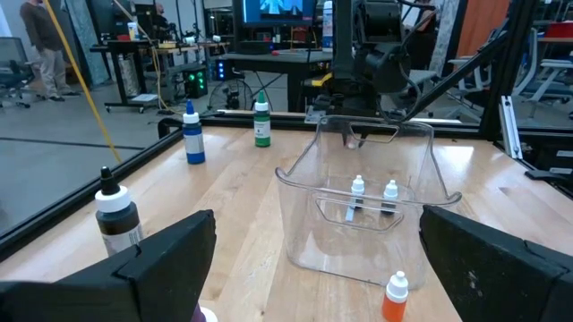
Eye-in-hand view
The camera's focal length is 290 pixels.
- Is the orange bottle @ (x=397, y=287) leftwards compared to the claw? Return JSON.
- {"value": false}
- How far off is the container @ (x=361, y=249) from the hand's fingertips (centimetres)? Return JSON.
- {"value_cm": 18.9}
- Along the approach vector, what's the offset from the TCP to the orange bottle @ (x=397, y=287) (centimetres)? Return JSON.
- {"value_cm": 9.0}
